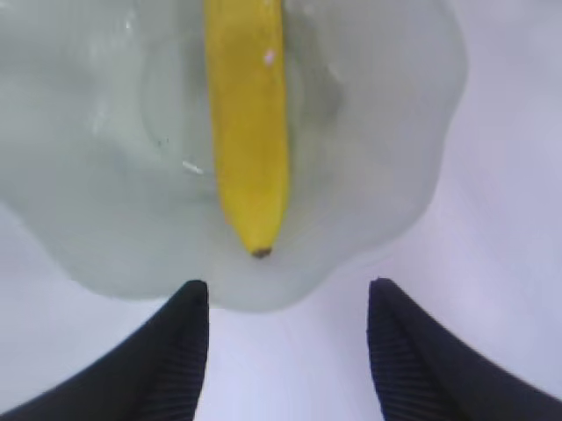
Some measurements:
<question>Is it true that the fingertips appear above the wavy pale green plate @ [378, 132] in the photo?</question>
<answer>No.</answer>
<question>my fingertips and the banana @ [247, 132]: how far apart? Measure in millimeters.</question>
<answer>Distance is 107 mm.</answer>
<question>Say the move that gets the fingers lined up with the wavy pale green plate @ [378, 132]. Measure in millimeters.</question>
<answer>Correction is 51 mm right and 19 mm up.</answer>
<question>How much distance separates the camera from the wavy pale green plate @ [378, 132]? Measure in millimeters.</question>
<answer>Looks like 243 mm.</answer>
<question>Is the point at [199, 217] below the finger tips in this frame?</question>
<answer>No.</answer>
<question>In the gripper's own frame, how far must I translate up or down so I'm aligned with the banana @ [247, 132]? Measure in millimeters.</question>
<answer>You'd move 28 mm up.</answer>
